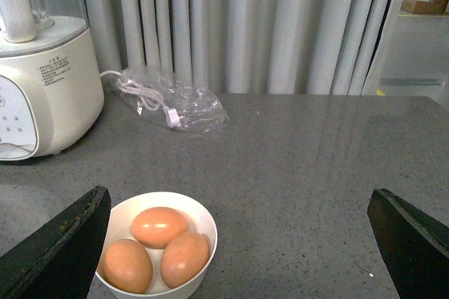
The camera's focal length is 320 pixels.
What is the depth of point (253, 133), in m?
0.545
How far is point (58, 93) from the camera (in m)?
0.428
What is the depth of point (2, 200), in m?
0.405
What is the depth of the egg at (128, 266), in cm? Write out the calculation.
Real span: about 4.4 cm
Opposite edges: (103, 266), (151, 266)
Apparent span = 151 - 103 = 48 px
Distance = focal length * real span / apparent span = 320 * 4.4 / 48 = 29.3 cm
